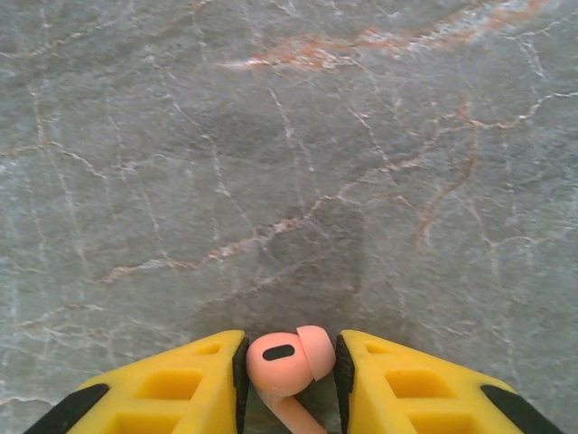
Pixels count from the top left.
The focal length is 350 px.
<question>Please report the distance between the lens and the pink earbud near x=287, y=355. Round it.</question>
<answer>3 inches</answer>
